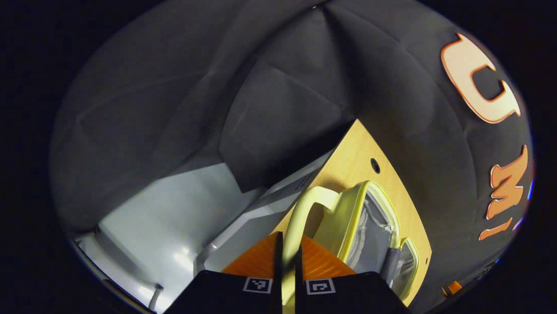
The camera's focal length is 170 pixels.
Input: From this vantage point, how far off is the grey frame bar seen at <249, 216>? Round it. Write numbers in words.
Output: eighty-six centimetres
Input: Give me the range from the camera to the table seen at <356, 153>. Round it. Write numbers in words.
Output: forty-five centimetres
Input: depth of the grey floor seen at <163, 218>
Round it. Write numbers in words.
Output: seventy-one centimetres
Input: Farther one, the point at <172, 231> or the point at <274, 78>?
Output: the point at <172, 231>
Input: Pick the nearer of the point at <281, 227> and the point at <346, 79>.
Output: the point at <281, 227>
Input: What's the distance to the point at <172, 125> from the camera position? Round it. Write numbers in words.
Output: forty-eight centimetres
